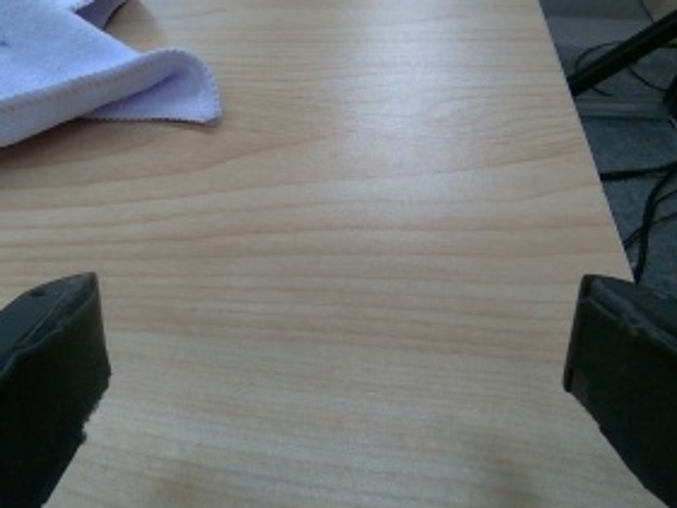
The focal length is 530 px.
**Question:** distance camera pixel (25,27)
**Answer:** ~18.2 cm

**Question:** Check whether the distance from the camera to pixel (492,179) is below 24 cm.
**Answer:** yes

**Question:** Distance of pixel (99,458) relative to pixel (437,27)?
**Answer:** ~21.9 cm

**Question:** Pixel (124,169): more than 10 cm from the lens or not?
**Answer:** yes

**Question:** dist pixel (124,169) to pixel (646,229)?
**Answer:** ~125.5 cm

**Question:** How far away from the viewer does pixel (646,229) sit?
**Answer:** ~119.1 cm

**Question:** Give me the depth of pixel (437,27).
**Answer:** ~24.1 cm

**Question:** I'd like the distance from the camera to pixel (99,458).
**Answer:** ~11.0 cm

